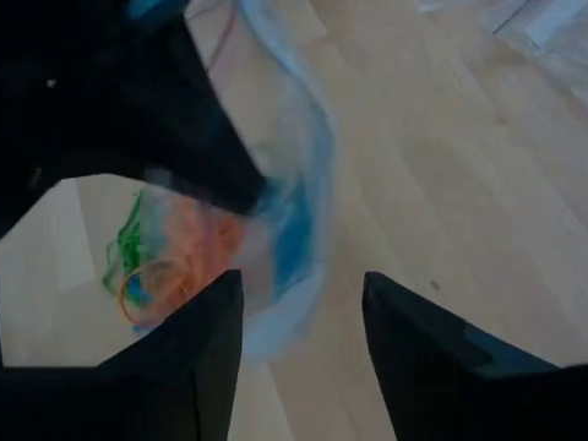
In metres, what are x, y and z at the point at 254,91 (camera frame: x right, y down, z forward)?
(-0.040, -0.128, 0.392)

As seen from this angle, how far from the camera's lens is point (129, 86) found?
115mm

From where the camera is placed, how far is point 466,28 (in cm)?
36.9

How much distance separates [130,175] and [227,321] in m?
0.085

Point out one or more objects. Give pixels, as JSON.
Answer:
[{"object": "bag", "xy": [288, 263]}]

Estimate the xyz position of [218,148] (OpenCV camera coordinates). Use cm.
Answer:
(-2.6, -2.4, 13.4)

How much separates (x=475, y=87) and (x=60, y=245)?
16.32 inches

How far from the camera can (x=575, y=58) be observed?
340 millimetres

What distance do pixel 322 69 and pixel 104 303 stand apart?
302mm

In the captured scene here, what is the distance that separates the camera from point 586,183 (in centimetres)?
31.4

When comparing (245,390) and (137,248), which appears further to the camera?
(137,248)

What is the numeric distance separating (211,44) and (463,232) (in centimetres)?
31.2

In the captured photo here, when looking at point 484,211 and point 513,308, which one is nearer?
point 513,308

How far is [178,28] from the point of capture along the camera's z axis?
13.0cm

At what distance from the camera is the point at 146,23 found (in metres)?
0.110

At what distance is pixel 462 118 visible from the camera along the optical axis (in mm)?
345

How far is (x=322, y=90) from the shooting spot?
37.8cm

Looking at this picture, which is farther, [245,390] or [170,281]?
[170,281]
